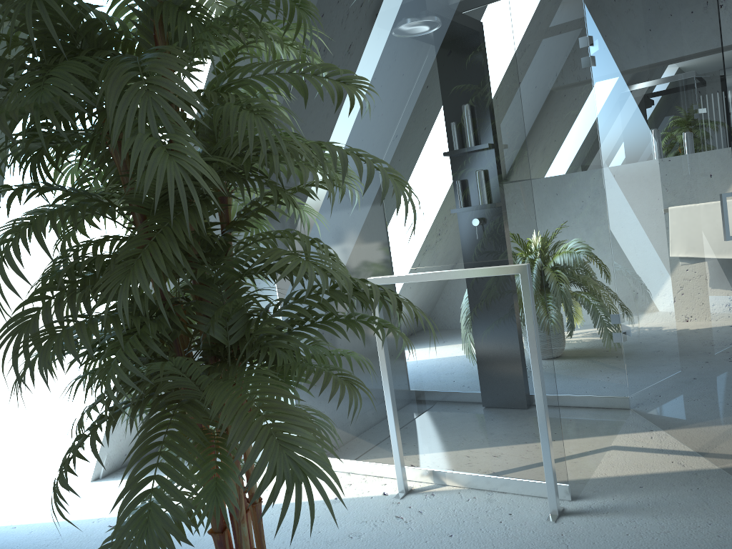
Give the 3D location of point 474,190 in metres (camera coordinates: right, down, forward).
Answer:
(0.39, -0.30, 2.26)

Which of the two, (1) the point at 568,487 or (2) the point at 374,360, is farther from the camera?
(2) the point at 374,360

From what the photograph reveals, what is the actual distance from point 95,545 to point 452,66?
223 cm

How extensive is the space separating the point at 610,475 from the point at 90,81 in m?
2.17

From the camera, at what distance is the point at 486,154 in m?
2.22

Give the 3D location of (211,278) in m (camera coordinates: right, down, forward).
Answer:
(-0.32, 0.01, 1.33)

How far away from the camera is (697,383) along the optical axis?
7.83 feet

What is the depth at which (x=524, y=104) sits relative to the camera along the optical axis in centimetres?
313

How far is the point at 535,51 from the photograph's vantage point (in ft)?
10.0

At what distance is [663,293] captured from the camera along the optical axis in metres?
2.55

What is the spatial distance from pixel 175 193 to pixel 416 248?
130 cm

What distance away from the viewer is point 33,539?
2565 mm

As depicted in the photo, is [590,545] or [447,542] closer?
[590,545]

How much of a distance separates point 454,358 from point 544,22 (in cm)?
171

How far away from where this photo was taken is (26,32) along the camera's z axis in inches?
47.3

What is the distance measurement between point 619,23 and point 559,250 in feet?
3.49

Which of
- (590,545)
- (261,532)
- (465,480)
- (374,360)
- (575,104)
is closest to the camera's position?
(261,532)

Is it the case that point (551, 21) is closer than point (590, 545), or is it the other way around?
point (590, 545)

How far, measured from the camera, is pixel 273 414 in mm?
1054

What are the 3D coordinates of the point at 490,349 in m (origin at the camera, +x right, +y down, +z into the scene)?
(0.46, 0.28, 2.32)

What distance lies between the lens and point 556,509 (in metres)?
2.13

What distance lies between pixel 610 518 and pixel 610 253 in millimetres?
1343

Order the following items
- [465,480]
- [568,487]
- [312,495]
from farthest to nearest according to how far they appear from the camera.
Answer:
[465,480] > [568,487] > [312,495]
